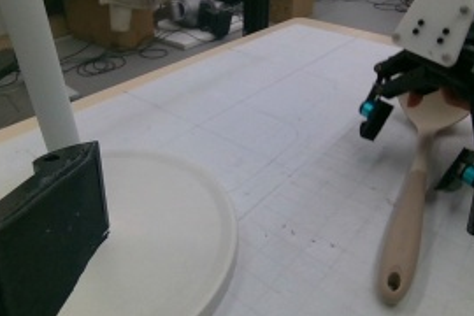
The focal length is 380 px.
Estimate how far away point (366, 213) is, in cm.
30.8
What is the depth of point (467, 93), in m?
0.30
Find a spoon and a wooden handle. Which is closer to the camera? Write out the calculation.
Spoon: at (434, 114), depth ≈ 40.9 cm
Wooden handle: at (401, 250), depth ≈ 25.6 cm
Compare the depths: 25.6 < 40.9
Closer: wooden handle
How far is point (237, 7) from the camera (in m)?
2.83
